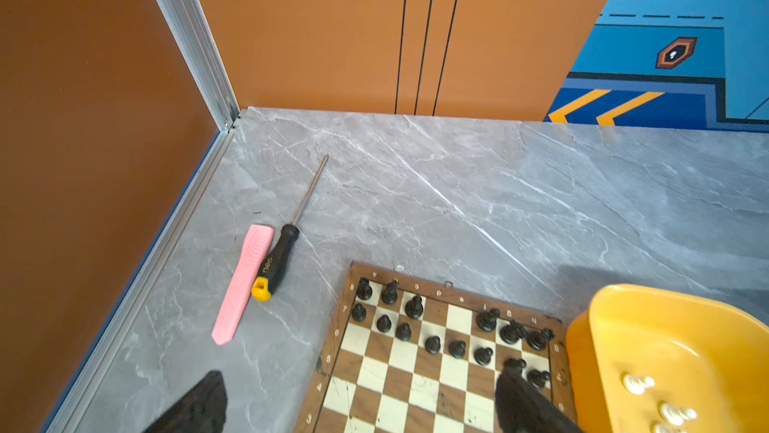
If the cream-white pawn near (676, 416) had to be moved to sit on the centre marker, should it go right or left?
left

With the gripper at the image centre, which of its sides is less likely to bump the cream-white pawn near (676, 416), right or left?
left

Looking at a transparency of this image from its reverse side, is the yellow tub near (688, 340) to the left or right?
left

